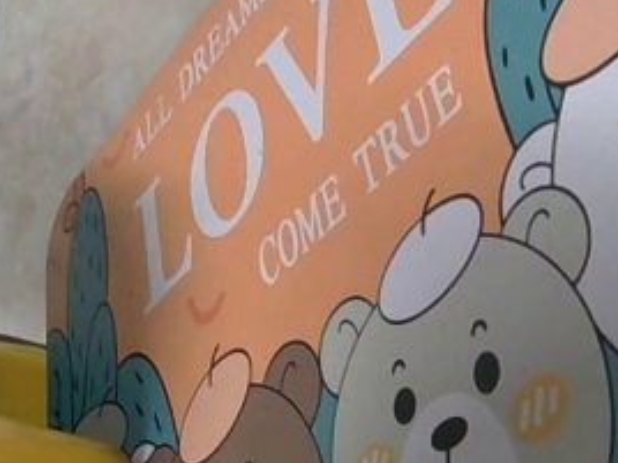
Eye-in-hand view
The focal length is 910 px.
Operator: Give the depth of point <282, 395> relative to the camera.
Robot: ~126 millimetres.
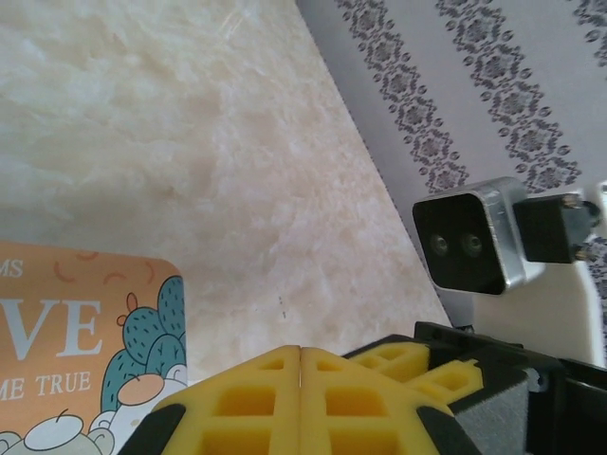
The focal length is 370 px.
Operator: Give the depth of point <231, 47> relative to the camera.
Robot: ~449 millimetres.
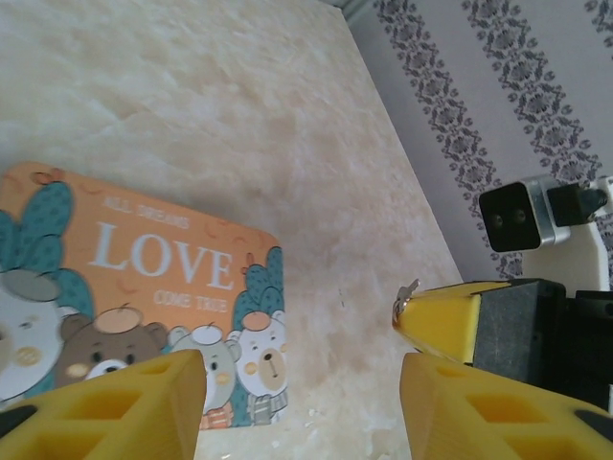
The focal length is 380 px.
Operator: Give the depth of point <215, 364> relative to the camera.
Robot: ~217 millimetres.
